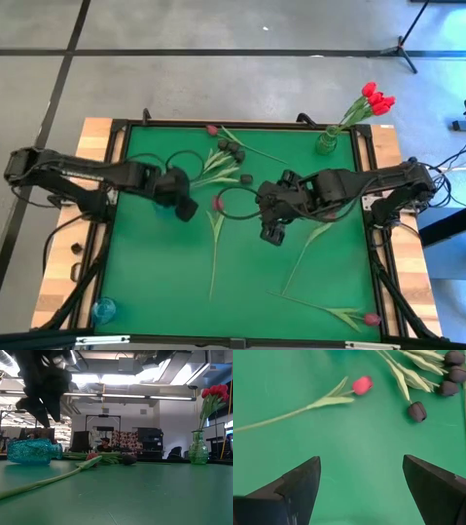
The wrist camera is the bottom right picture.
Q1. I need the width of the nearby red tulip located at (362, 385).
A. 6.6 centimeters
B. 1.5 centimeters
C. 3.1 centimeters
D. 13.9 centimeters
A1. C.

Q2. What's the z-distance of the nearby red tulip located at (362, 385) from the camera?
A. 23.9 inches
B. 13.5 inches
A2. B.

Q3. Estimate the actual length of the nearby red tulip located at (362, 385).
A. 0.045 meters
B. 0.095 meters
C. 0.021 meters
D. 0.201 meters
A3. A.

